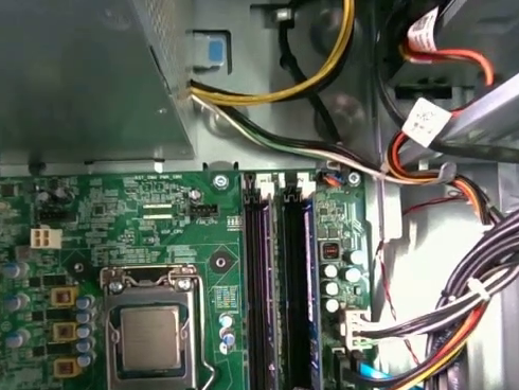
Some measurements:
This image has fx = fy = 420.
Q1. How far should the jaws open to grab the processor socket?
A1. about 3.1 cm

Q2. How far is the green motherboard from me, looking through this camera?
A2. about 22.1 cm

